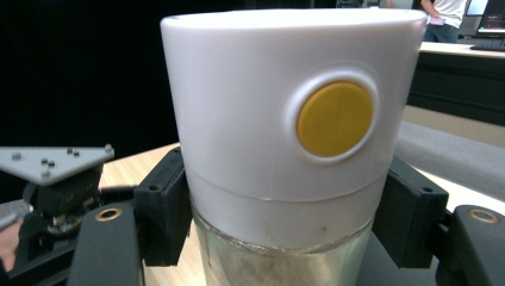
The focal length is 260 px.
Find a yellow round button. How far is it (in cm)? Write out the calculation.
Position in the image: (335, 118)
Endpoints: (305, 148), (364, 89)
Span in pixels = √((364 − 305)² + (148 − 89)²) = 83 px
Real span ≈ 1.7 cm
Distance from the camera = focal length × real span ÷ span in pixels = 260 × 1.7 ÷ 83 = 5.3 cm
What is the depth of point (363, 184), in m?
0.066
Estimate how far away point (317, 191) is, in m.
0.061
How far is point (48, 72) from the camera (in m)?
1.035
